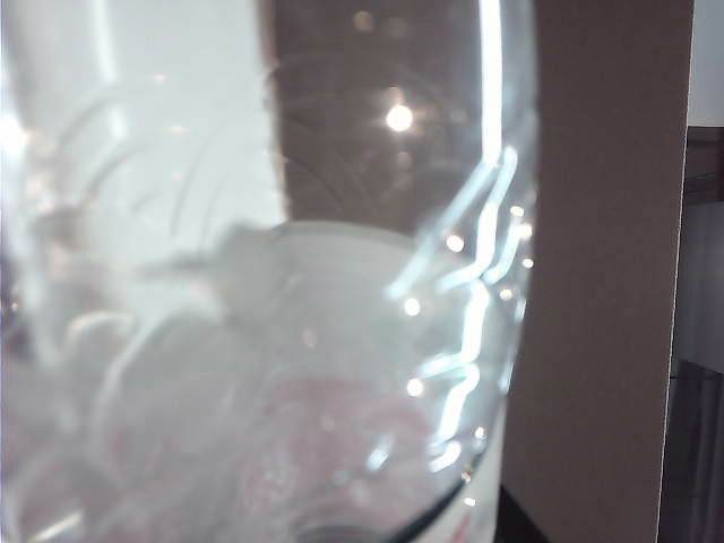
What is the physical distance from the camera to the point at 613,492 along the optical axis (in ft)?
1.165

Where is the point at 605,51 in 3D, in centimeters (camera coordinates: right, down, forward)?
(14.9, -13.8, 32.6)

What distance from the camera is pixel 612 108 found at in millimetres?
331

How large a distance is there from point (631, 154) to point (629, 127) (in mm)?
17

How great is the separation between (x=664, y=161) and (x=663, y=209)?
0.102 ft

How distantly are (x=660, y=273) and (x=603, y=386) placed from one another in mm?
84

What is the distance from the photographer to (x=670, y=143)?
0.333 m

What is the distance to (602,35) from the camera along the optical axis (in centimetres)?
32.4

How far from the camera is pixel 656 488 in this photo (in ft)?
1.176

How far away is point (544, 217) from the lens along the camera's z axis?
34.0cm

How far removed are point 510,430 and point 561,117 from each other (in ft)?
0.689

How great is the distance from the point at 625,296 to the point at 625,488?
5.23 inches

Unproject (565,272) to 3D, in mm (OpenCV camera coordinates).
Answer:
(131, 1, 343)

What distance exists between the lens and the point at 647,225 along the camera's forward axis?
338 millimetres

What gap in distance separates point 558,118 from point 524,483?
24.5 cm

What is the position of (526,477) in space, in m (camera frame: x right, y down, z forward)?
(0.108, 0.142, 0.353)

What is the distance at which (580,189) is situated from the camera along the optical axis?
0.338 meters

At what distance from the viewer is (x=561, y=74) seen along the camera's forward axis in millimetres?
327
